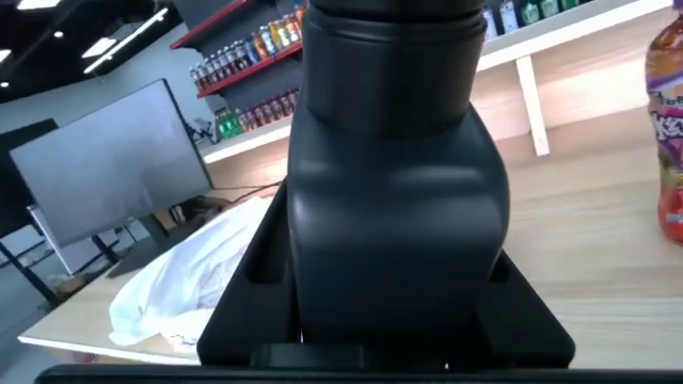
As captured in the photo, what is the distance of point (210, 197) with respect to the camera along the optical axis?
105.9 cm

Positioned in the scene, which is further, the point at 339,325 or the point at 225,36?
the point at 225,36

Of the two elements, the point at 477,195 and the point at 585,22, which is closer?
the point at 477,195

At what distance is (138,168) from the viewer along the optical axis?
86.2 centimetres

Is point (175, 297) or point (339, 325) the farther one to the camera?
point (175, 297)

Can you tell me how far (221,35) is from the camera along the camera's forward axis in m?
2.35

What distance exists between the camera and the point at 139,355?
21.07 inches

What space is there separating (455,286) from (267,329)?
0.123ft

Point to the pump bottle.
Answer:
(395,181)

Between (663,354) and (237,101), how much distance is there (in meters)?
2.60

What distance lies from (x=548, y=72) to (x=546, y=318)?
611 millimetres

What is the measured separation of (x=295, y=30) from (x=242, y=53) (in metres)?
0.40

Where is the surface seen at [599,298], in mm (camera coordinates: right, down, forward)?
(228, 93, 311)

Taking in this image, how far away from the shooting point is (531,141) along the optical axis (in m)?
0.60

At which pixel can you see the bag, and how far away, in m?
[181,283], 0.633 m

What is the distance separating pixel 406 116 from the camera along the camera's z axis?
59mm

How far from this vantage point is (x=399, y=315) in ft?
0.23

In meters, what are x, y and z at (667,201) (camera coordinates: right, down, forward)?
(0.288, 0.007, 0.311)

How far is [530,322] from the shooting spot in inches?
2.87
